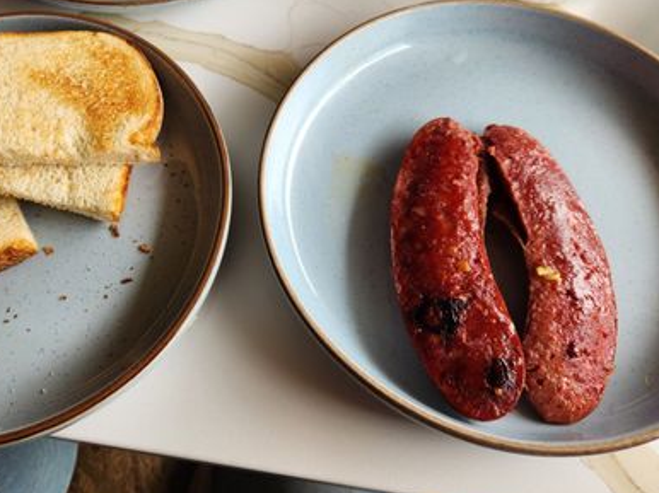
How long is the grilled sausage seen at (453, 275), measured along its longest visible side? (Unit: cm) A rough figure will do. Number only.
14
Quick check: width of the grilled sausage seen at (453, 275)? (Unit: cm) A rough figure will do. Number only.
4
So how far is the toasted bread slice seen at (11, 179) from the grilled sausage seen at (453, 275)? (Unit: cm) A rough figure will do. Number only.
22
